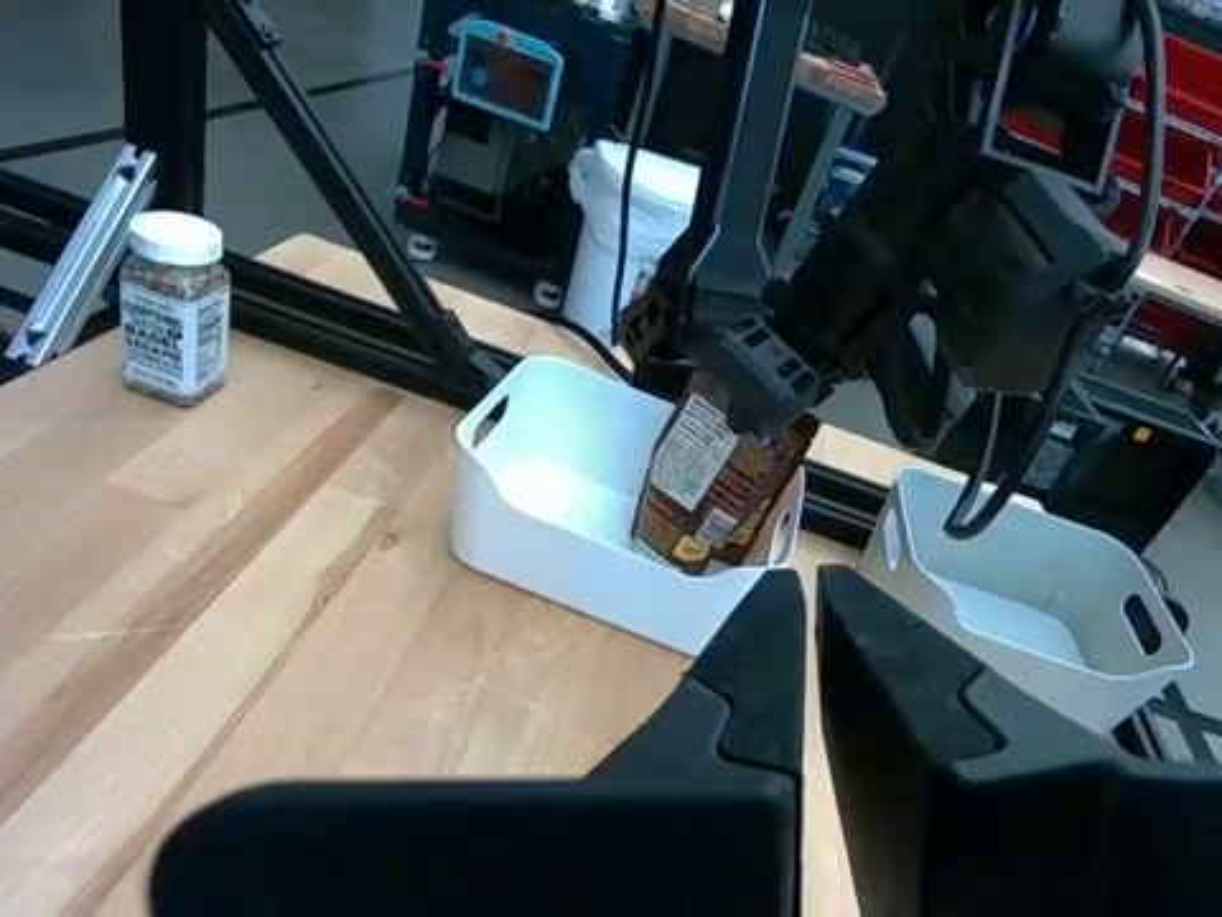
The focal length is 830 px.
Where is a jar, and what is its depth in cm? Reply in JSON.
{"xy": [171, 276], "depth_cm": 45.5}
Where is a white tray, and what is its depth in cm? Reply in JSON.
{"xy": [563, 429], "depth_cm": 57.0}
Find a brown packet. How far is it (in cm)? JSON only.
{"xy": [709, 480], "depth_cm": 45.6}
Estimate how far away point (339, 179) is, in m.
0.520
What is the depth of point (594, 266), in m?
2.249
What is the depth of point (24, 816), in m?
0.297
